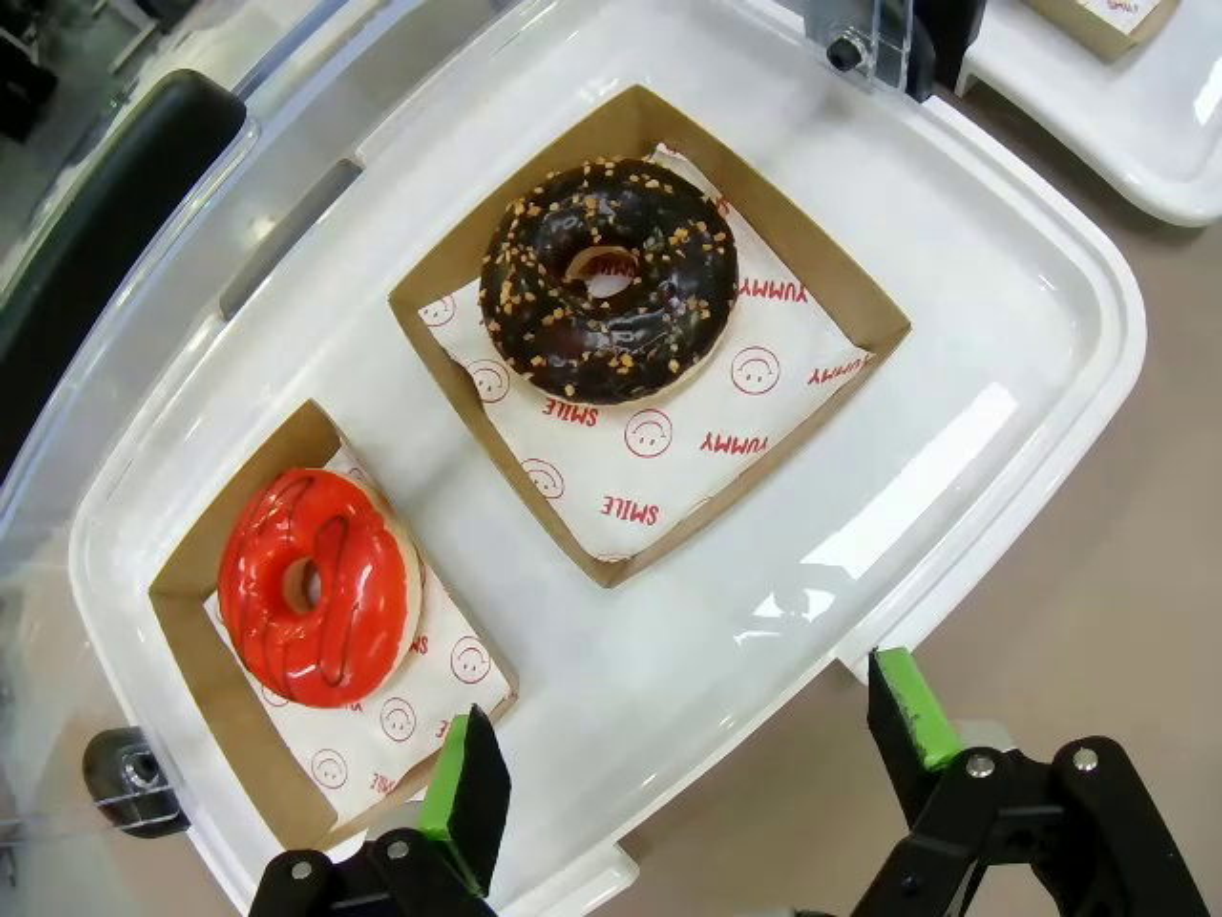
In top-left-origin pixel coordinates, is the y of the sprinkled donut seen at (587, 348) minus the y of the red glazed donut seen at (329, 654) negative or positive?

Negative.

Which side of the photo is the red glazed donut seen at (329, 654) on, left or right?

Left.

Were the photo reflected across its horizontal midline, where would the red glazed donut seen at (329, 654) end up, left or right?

Left.

